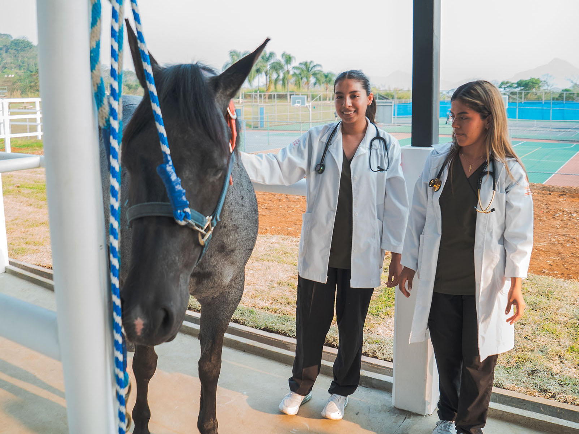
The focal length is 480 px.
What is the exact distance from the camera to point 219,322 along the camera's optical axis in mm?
2040

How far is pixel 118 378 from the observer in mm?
697

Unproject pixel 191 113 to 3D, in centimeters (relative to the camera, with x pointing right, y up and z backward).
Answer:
(-26, 27, -126)

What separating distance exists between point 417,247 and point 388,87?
34718mm

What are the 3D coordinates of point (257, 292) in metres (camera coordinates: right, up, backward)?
(-0.35, -0.83, -5.29)

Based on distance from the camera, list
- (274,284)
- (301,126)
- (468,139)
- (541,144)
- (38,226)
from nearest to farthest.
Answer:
(468,139) → (274,284) → (38,226) → (541,144) → (301,126)

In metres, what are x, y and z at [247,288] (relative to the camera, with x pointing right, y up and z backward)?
(-0.48, -0.82, -5.54)

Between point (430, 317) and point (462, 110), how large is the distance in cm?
86

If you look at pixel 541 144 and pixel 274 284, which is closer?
pixel 274 284

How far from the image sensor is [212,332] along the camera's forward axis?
2.05 metres

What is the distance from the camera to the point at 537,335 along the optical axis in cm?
391

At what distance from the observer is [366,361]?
112 inches

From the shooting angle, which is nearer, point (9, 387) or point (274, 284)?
point (9, 387)

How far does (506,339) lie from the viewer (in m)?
1.88

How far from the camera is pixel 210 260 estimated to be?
1819 mm

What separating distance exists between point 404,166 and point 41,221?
832cm

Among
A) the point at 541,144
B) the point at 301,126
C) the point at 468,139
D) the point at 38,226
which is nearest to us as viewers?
the point at 468,139

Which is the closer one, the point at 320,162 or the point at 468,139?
the point at 468,139

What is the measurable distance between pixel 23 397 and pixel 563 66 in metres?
39.9

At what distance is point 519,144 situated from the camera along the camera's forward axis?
20859mm

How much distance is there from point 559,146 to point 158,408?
72.3 feet

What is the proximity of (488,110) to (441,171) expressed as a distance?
291mm

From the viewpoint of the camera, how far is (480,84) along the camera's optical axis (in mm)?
1817
